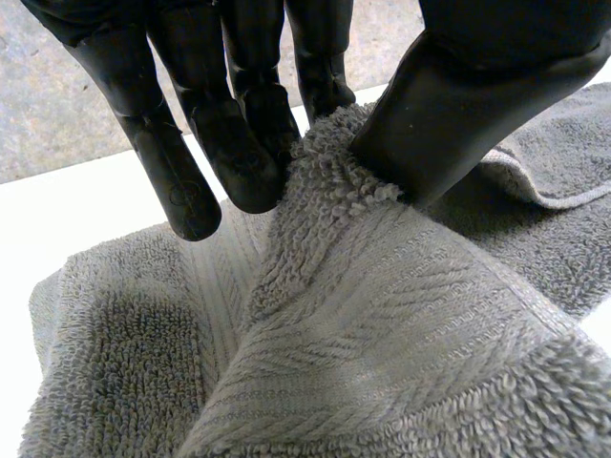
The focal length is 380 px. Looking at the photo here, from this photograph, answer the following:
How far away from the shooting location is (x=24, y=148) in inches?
20.40

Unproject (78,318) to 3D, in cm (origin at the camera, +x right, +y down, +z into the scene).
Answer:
(-8.0, 3.0, 13.1)

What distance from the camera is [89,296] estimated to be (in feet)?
0.461

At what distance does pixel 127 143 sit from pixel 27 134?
12.6 centimetres

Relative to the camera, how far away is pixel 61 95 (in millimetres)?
517

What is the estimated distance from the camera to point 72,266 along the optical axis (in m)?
0.156

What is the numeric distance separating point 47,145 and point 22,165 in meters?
0.044

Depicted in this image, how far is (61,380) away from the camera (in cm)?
10.9

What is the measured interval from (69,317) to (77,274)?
0.025 m

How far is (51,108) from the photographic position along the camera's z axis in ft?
1.695

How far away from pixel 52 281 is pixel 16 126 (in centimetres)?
48.3

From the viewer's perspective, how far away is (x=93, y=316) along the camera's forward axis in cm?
13.2

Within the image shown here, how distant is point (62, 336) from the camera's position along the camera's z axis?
0.125 metres

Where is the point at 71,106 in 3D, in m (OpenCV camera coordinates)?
(-0.333, -0.179, 0.526)

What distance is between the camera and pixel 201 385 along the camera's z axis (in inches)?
4.86

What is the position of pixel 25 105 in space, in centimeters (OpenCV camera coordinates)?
(-38.0, -17.2, 50.2)

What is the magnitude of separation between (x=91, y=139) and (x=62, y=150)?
1.62 inches

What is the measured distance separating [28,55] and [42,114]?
7.3cm
